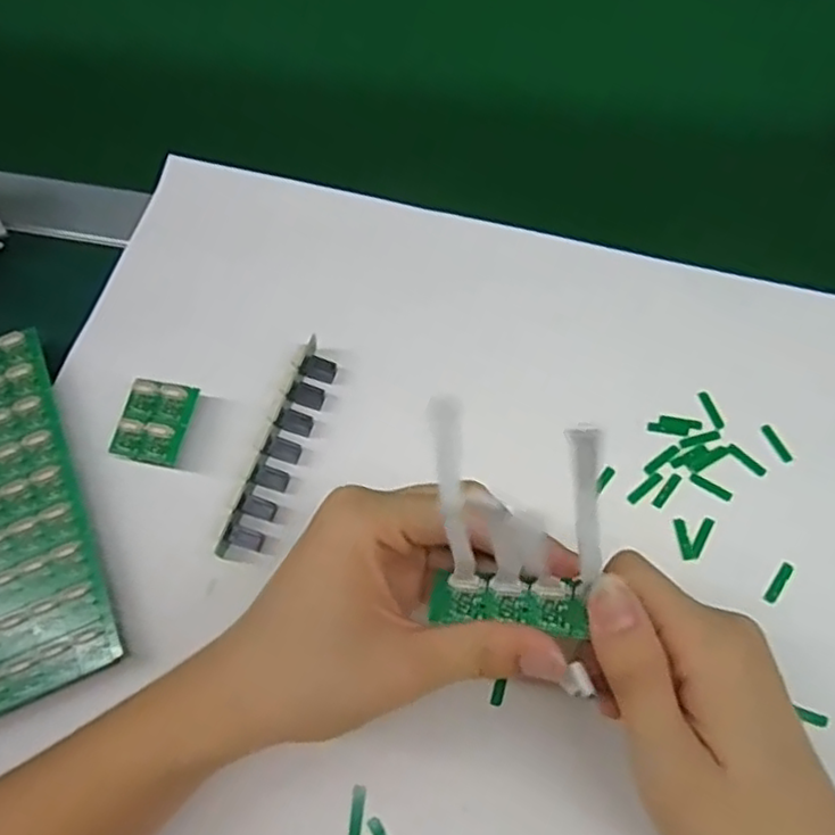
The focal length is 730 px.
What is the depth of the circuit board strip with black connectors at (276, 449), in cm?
37.4
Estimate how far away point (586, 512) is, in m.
0.233
